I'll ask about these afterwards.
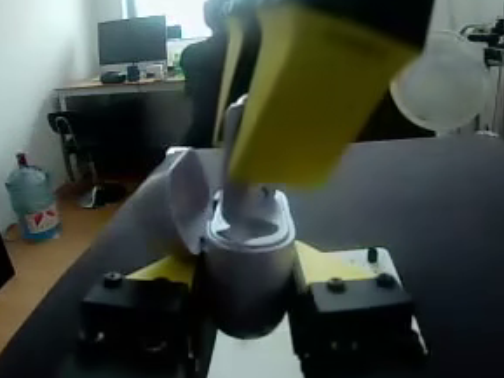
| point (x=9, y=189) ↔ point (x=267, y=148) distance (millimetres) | 2019 |
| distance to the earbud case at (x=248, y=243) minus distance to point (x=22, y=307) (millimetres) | -1200 |
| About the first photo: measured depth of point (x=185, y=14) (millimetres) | 2604 |
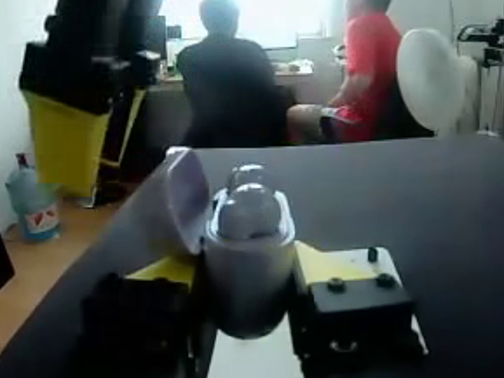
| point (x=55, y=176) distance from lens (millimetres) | 109 |
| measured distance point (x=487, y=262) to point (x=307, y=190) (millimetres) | 279 |
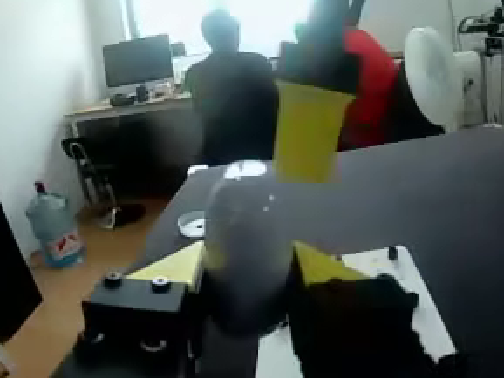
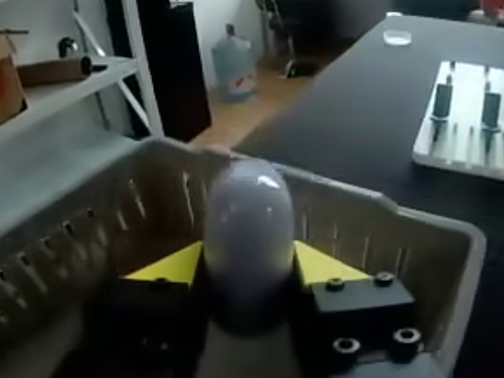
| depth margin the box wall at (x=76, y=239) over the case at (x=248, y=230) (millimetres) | 154 |
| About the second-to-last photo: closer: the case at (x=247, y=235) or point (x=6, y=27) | case at (x=247, y=235) |
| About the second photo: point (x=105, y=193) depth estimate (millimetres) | 2277 |
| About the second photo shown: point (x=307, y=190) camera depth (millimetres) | 532 |
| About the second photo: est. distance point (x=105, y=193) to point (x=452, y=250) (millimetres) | 2250 |
